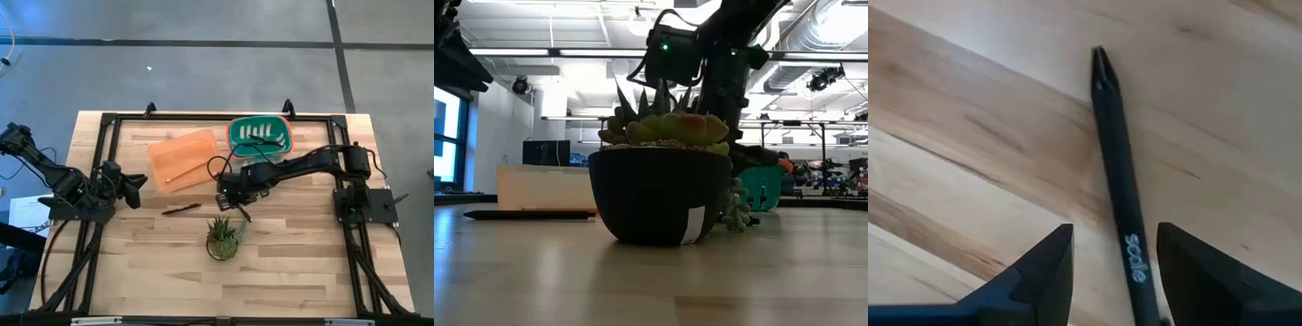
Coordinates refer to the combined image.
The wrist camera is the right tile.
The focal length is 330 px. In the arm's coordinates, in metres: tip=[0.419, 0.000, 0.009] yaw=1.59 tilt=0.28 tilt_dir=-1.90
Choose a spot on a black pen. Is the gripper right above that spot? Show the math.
Black pen: at (1121, 217)
Spot straight below the gripper: (1122, 230)
Gap right in the picture: about 0.000 m
Gap up in the picture: about 0.005 m
Picture right, in the arm's axes = (cos(yaw), sin(yaw)) = (cos(1.59), sin(1.59)) = (-0.019, 1.000)
Picture up, in the arm's axes = (-sin(yaw), cos(yaw)) = (-1.000, -0.019)
Move = gap right * picture right + gap up * picture up = 0.000 * (-0.019, 1.000) + 0.005 * (-1.000, -0.019) = (-0.005, 0.000) m
Goal = tip + move = (0.419, 0.000) + (-0.005, 0.000) = (0.414, 0.000) m
Distance to move = sqrt((-0.005)^2 + 0.000^2) = 0.005 m
Lined up (within 0.02 m)? 0.005 < 0.02, so yes
